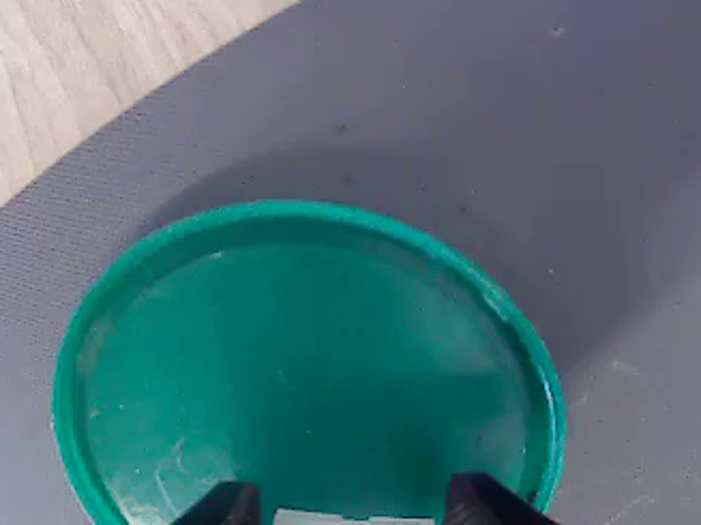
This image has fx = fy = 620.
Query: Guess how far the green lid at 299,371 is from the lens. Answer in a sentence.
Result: It's roughly 94 millimetres from the lens.
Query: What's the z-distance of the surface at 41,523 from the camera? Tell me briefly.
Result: About 97 millimetres.
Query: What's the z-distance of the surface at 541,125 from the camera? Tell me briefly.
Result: 95 millimetres from the camera.
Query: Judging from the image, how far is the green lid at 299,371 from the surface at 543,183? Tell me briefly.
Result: Estimated: 49 millimetres.
